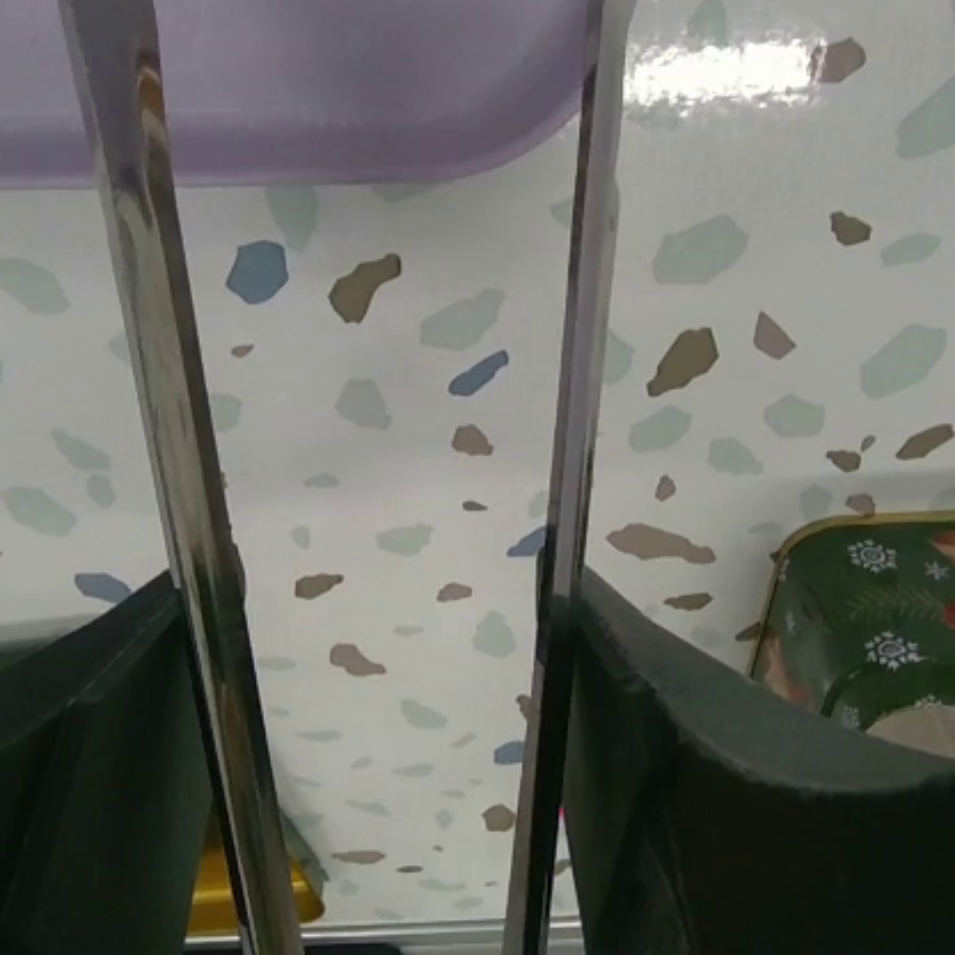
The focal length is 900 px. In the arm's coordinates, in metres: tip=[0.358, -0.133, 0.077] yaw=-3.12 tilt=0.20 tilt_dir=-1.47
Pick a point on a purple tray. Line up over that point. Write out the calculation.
Purple tray: pixel (372, 14)
Spot straight below the gripper: (401, 352)
Gap right in the image ≈ -0.004 m
Gap up in the image ≈ 0.072 m
Image right, in the arm's axes = (cos(yaw), sin(yaw)) = (cos(-3.12), sin(-3.12)) = (-1.000, -0.022)
Image up, in the arm's axes = (-sin(yaw), cos(yaw)) = (0.022, -1.000)
Move = gap right × image right + gap up × image up = -0.004 × (-1.000, -0.022) + 0.072 × (0.022, -1.000) = (0.006, -0.072) m
Target = tip + move = (0.358, -0.133) + (0.006, -0.072) = (0.364, -0.205) m
Length of the move = √(0.006² + (-0.072)²) = 0.072 m
Lined up to begin with (within 0.02 m)? 0.072 ≥ 0.02, so no
